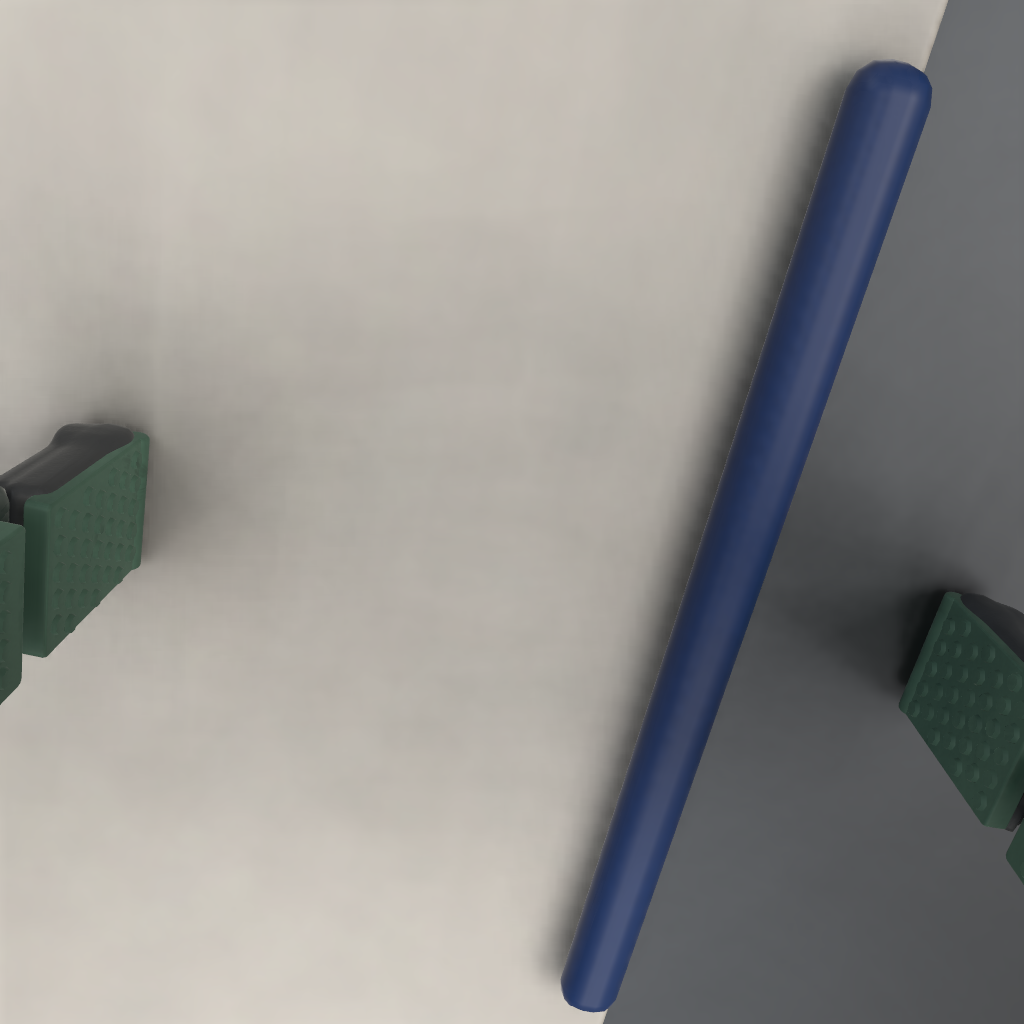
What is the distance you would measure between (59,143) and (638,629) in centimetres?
12.1

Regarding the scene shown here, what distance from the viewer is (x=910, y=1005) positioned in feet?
0.690

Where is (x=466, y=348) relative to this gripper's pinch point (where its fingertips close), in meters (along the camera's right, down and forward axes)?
(-0.013, -0.037, -0.015)

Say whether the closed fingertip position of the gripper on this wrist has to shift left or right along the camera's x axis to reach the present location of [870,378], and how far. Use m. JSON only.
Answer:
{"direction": "right", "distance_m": 0.053}

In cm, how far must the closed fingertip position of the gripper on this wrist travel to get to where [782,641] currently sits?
4.6

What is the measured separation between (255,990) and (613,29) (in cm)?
19.6

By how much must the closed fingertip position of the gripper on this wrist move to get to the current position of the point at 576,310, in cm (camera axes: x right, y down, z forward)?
(0.5, -4.3, -1.8)

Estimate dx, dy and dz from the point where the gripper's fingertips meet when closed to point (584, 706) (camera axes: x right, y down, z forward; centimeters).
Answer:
(0.8, 2.5, 0.9)

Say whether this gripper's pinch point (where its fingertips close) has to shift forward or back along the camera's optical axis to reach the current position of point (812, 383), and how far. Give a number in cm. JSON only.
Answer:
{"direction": "back", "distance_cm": 2.4}

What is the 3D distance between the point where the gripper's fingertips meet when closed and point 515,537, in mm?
9

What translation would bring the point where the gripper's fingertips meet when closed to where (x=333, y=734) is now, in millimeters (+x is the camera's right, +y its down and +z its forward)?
(-39, 31, 12)

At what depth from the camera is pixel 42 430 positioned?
160mm

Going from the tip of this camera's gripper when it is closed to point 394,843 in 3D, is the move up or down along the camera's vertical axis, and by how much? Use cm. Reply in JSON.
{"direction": "down", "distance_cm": 5.4}

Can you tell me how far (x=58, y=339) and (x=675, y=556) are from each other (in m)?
0.107

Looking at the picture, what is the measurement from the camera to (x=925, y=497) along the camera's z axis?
0.547 feet

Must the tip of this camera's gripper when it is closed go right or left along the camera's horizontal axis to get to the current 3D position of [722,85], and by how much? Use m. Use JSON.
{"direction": "right", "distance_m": 0.025}

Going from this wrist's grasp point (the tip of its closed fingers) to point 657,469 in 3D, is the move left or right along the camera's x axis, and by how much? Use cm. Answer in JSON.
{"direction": "right", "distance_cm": 1.9}

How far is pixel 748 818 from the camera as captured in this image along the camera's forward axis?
0.192 meters

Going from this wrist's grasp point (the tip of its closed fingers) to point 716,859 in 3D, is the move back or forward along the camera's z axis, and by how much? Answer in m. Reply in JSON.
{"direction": "forward", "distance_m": 0.026}

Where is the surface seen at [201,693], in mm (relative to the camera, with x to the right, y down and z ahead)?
(-57, 33, 179)
